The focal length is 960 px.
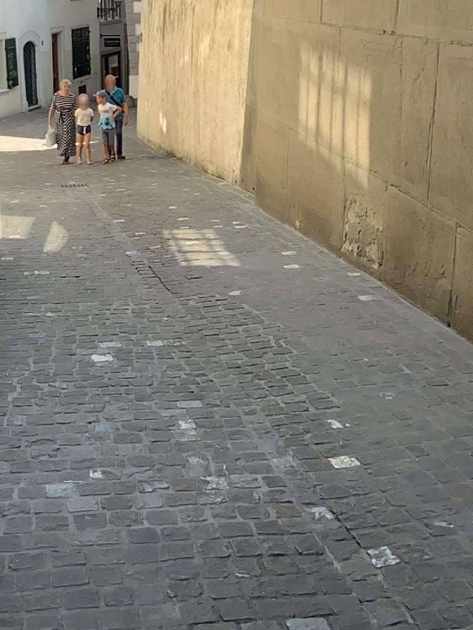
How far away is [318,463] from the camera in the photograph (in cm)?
362

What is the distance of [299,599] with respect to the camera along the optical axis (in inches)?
110

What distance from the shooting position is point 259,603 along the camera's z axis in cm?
276

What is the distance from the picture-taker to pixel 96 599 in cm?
273

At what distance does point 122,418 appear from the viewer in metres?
3.99

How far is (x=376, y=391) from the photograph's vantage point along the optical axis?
14.2 ft

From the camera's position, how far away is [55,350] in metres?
4.80

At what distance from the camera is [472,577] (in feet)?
9.49

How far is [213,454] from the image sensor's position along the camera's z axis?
12.1 feet
